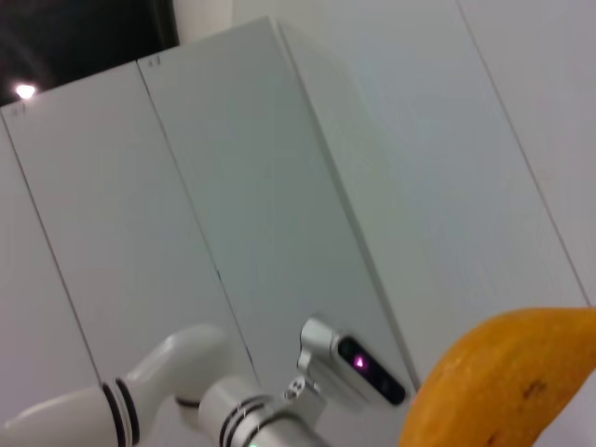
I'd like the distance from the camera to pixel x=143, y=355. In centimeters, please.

142.8 cm.

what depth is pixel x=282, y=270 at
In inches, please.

55.3 in.

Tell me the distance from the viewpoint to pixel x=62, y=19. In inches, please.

105.2 in.

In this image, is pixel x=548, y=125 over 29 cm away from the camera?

Yes.

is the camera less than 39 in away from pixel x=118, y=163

No.

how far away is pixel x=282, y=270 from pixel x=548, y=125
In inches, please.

36.5 in.

